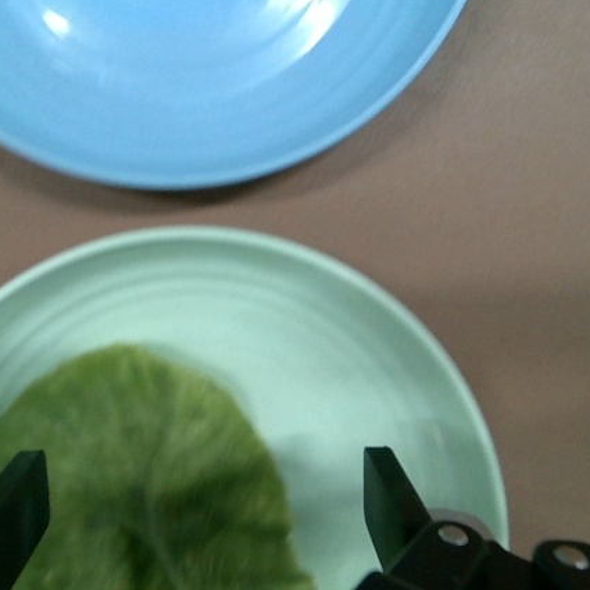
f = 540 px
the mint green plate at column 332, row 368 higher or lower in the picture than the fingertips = higher
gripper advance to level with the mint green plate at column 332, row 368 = 1.7 centimeters
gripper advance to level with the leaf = 0.6 centimeters
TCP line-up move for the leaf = left 1.2 centimeters and down 1.8 centimeters
